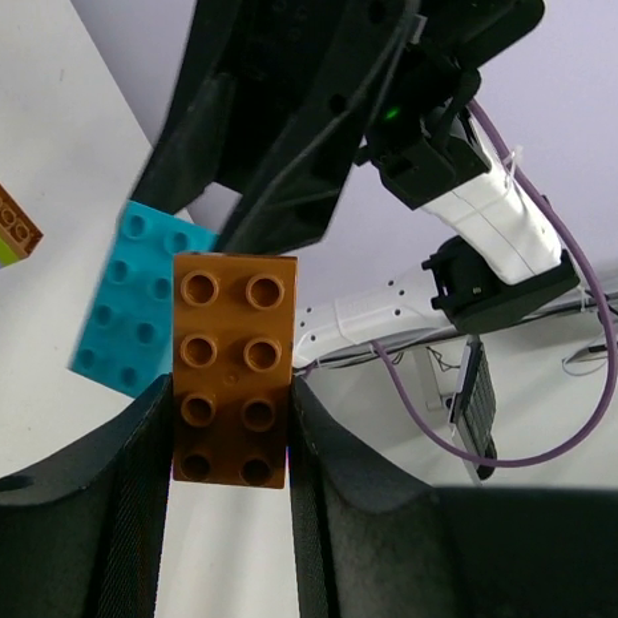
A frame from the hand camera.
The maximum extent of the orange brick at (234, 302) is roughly 5.9 centimeters.
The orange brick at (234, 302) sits 12.7 centimeters from the camera.
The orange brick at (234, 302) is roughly 3.0 centimeters across.
